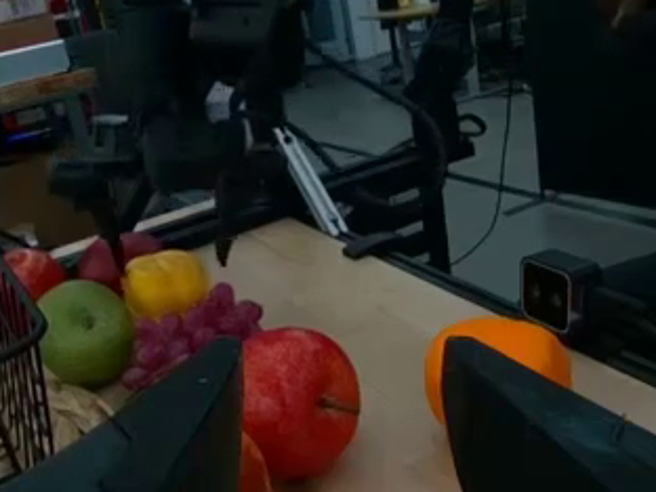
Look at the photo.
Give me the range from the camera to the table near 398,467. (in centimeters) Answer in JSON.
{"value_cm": 38.9}
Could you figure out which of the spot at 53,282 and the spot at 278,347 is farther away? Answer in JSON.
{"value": "spot at 53,282"}
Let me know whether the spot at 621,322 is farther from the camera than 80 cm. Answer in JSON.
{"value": false}
